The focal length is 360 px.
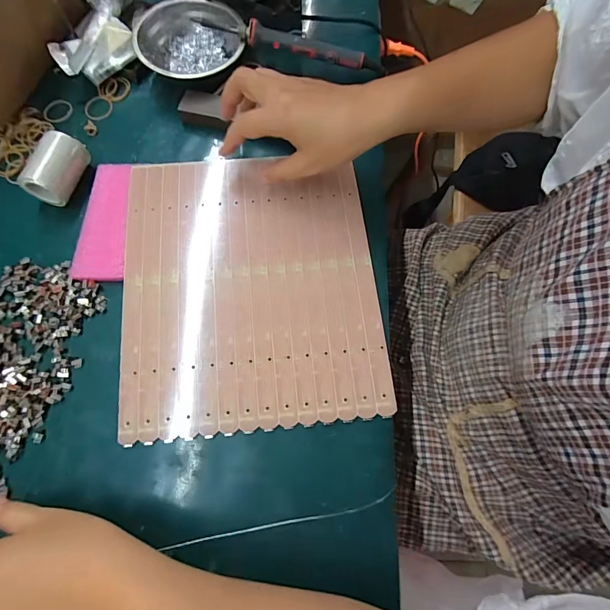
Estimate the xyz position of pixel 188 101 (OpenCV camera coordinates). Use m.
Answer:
(-0.135, -0.235, 0.419)

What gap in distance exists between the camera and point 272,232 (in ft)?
1.22

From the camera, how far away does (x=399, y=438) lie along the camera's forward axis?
41.6 centimetres

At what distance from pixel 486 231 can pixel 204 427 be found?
0.41 meters

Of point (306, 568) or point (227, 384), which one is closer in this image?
point (306, 568)

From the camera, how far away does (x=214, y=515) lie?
0.966 ft

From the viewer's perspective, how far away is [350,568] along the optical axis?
26.4cm

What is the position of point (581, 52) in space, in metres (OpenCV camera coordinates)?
(0.220, -0.201, 0.288)

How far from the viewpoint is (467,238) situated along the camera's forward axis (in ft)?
1.54

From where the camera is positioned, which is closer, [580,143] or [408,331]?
[580,143]

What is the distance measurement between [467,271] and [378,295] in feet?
0.54

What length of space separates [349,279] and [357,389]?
10.6 centimetres

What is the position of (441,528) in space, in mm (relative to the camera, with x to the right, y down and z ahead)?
(150, 245, 398)

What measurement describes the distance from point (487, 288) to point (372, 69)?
296 millimetres

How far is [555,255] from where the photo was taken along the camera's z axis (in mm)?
264

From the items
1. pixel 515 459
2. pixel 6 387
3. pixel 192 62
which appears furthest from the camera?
pixel 192 62

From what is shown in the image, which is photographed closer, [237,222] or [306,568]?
[306,568]

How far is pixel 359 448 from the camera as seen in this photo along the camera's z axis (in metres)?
0.31

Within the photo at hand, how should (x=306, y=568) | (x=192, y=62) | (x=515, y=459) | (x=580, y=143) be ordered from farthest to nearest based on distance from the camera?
1. (x=192, y=62)
2. (x=515, y=459)
3. (x=580, y=143)
4. (x=306, y=568)

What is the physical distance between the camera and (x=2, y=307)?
0.35 metres

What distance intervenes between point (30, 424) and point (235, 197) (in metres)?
0.28

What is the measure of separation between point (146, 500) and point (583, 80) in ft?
1.64

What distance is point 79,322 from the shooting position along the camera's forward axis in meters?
0.35
